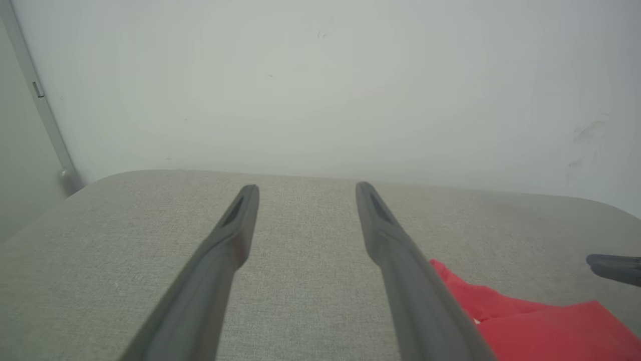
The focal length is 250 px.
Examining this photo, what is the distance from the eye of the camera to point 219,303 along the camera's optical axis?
6.5 centimetres

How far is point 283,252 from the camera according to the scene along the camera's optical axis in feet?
0.959

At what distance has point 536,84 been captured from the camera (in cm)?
57.2

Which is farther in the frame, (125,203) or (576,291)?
(125,203)

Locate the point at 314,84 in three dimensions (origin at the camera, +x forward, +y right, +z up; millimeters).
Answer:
(565, -11, 198)

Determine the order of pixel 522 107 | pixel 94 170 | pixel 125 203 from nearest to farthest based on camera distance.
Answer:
pixel 125 203
pixel 522 107
pixel 94 170

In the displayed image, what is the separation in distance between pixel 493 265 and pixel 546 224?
0.183m

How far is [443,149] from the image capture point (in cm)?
64.5

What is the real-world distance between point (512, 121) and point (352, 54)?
443 mm

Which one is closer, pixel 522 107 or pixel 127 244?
pixel 127 244

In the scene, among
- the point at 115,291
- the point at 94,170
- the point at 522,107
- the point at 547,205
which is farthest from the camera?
the point at 94,170

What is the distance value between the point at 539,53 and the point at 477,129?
0.206 m

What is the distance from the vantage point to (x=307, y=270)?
10.68 inches

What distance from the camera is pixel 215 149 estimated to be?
0.642 m

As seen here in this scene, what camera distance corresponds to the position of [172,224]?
0.323 m

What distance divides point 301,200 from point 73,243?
0.973 feet

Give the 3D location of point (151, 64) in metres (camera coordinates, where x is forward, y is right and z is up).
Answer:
(0.545, -0.379, 0.240)

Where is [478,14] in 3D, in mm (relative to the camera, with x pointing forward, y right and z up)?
(505, 337, 330)

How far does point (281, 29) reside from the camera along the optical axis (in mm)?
514

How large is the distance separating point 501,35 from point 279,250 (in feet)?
2.088

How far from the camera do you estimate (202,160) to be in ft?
2.157

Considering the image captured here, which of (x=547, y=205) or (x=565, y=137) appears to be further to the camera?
(x=565, y=137)

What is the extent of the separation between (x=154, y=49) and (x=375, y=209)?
0.648 meters
